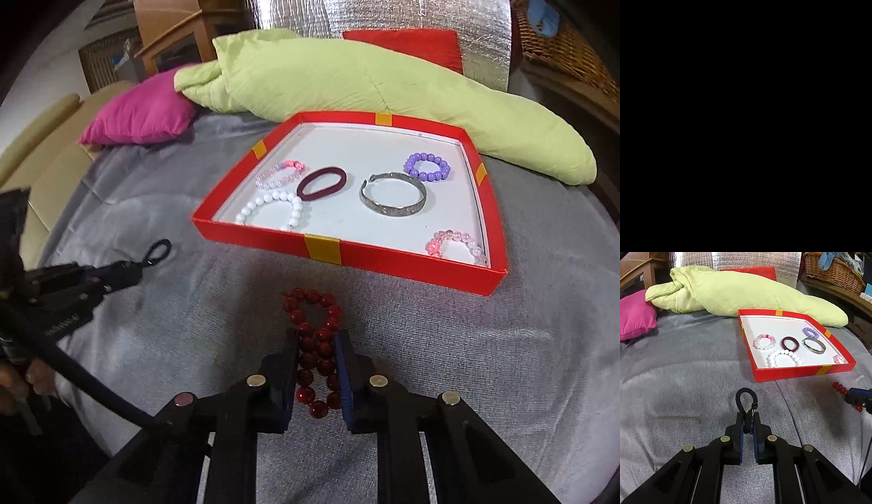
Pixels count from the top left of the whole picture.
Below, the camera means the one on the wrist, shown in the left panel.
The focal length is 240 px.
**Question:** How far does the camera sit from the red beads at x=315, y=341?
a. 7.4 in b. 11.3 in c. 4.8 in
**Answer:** c

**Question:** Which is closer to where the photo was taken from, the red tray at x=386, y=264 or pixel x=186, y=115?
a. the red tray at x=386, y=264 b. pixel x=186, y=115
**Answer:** a

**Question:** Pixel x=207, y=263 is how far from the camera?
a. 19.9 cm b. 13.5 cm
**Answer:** a

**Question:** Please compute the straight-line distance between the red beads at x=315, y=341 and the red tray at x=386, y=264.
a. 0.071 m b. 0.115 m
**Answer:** a

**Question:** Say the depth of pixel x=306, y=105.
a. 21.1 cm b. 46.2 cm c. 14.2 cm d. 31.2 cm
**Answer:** d

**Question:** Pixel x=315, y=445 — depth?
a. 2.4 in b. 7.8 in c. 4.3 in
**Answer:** c

